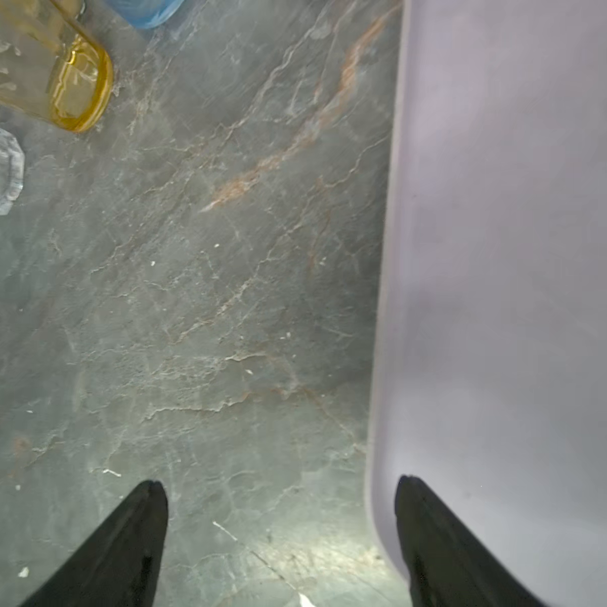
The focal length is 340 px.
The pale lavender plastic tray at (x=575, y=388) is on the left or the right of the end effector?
With respect to the fingers, the pale lavender plastic tray at (x=575, y=388) is located on the right.
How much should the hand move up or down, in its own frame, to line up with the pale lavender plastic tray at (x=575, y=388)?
The up/down offset of the pale lavender plastic tray at (x=575, y=388) from the tool axis, in the tool frame, is 11 mm up.
